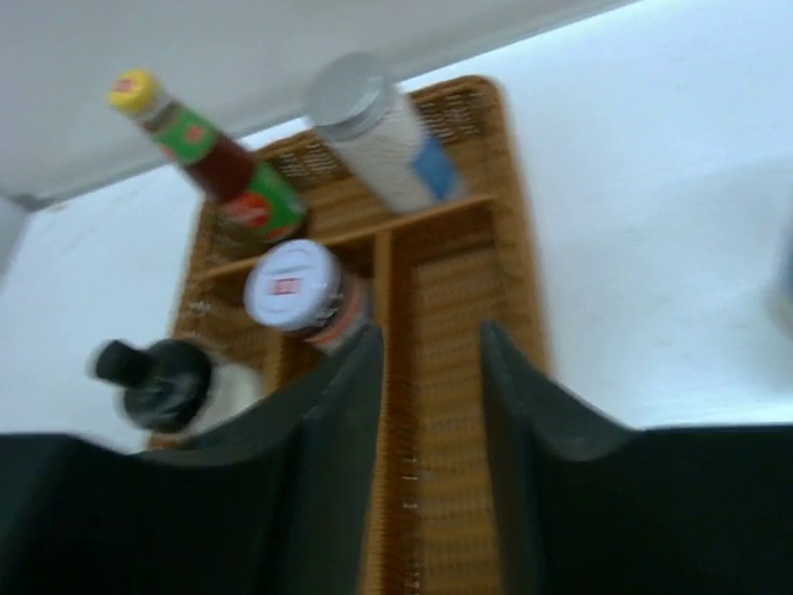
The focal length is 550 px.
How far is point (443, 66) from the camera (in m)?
0.59
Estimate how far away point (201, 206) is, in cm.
50.0
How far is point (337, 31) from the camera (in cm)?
57.0
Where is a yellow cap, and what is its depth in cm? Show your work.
Pixel: (134, 91)
Edge pixels: (123, 112), (146, 71)
Apparent span = sqrt((146 - 123)^2 + (112 - 71)^2) = 47 px
True span ≈ 3.2 cm
Distance from the camera = focal length * true span / apparent span = 550 * 3.2 / 47 = 37.4 cm
